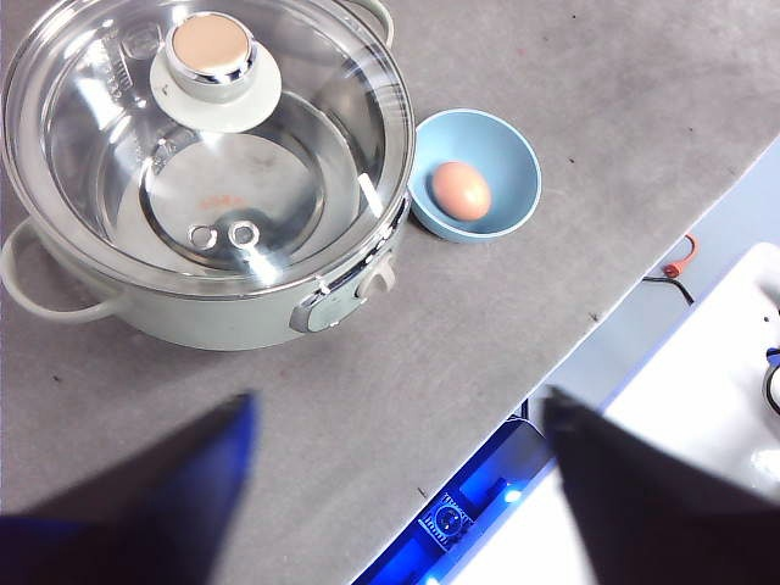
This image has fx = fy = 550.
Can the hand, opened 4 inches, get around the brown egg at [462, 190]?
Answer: yes
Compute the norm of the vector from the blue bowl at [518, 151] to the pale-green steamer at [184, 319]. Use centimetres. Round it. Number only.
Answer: 30
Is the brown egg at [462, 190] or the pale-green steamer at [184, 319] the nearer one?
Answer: pale-green steamer
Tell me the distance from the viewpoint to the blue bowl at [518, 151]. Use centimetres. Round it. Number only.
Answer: 47
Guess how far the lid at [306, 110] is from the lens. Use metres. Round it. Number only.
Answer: 0.46
